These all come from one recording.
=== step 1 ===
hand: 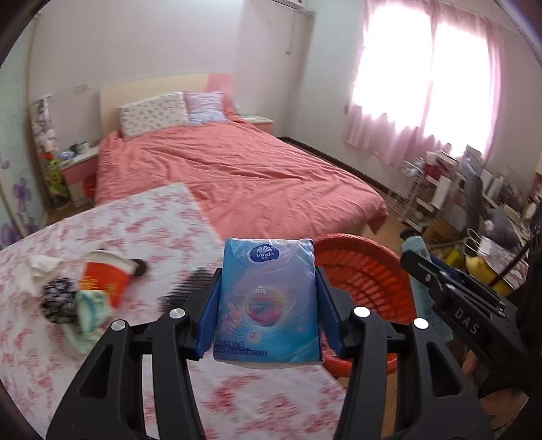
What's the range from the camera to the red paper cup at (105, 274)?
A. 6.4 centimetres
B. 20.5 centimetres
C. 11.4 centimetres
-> B
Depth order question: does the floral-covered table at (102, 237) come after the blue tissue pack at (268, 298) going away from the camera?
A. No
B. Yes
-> B
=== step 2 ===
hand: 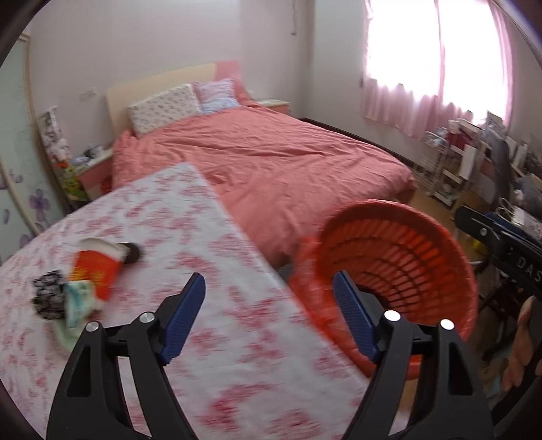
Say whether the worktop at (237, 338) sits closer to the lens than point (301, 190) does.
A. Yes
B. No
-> A
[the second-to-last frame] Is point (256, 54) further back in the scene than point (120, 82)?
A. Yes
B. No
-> A
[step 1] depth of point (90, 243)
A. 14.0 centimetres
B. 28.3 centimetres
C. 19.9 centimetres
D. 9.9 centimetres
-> B
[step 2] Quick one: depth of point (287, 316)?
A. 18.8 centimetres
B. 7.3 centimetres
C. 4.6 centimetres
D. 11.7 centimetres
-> A
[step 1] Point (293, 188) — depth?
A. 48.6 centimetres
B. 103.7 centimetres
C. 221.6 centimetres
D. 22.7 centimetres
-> B
